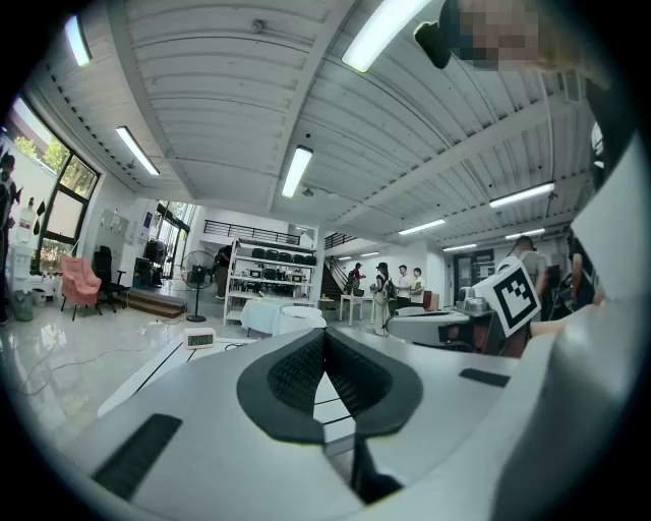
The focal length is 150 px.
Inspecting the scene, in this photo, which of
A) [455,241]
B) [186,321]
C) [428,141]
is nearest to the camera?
[428,141]

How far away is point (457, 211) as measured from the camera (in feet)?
9.18

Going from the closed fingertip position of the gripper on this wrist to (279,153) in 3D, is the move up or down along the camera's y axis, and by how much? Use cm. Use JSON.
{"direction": "up", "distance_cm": 141.5}

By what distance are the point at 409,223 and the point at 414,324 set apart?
444.3 centimetres

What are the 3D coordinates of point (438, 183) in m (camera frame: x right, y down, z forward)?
(1.998, -1.258, 2.143)

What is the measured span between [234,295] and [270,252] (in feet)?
3.78

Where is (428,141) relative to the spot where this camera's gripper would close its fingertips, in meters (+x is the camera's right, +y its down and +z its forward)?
(1.318, -1.496, 1.328)

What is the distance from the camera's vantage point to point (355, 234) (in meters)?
4.55

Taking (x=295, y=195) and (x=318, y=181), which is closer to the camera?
(x=318, y=181)

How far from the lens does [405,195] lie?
2.69 m

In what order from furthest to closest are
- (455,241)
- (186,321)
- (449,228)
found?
(455,241) → (449,228) → (186,321)

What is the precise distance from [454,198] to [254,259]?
4.28m

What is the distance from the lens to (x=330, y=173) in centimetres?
237.2

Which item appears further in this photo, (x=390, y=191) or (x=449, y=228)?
(x=449, y=228)

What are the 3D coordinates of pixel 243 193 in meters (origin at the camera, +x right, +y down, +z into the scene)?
(-1.795, -1.401, 3.080)

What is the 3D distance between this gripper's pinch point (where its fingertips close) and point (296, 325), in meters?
0.33

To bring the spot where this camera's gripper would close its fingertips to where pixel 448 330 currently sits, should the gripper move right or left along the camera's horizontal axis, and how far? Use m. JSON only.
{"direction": "right", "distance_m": 0.135}

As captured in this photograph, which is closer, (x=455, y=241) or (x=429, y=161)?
(x=429, y=161)

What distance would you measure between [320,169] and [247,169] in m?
1.25

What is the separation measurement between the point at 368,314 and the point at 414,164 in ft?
13.80

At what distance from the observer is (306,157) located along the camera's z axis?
159.2 cm

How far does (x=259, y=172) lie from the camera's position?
2.34 meters

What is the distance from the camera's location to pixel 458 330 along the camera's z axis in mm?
132

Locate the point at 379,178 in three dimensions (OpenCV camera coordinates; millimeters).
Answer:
(953, -1315, 2349)

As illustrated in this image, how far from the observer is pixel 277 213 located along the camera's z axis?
147.07 inches

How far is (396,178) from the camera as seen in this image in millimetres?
2279

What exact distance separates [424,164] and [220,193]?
13.379 ft
